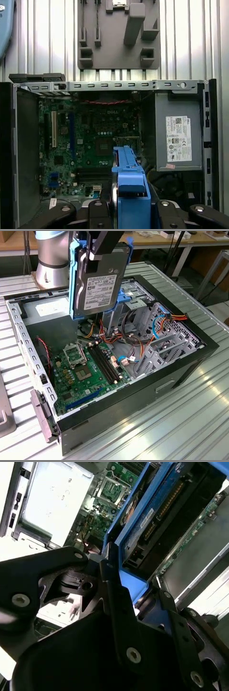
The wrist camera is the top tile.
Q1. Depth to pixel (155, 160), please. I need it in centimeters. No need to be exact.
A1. 33

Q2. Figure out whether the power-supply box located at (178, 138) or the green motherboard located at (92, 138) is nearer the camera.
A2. power-supply box

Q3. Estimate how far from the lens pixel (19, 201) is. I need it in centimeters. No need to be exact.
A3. 31

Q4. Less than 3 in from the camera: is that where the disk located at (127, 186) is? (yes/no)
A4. no

